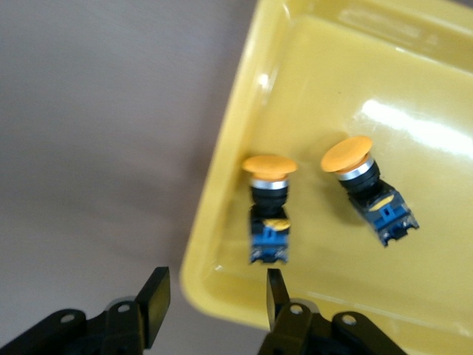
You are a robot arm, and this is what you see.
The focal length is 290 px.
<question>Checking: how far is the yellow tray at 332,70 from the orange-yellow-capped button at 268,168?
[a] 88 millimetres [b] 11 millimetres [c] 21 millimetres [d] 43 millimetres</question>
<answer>[a]</answer>
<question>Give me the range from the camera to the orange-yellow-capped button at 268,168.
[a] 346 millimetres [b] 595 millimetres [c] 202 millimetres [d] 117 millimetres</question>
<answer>[c]</answer>
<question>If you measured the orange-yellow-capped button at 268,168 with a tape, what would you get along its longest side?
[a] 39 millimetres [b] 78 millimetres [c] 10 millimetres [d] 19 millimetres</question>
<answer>[a]</answer>
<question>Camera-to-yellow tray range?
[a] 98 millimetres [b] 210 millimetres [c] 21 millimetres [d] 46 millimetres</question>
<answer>[b]</answer>
